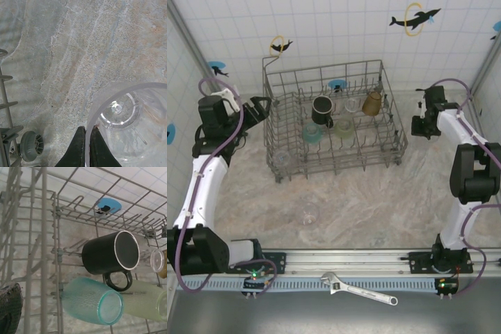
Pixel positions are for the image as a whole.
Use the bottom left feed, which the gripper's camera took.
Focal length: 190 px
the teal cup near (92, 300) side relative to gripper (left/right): left
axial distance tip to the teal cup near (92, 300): 6in
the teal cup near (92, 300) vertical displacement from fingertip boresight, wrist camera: down by 7in
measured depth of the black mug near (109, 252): 14in
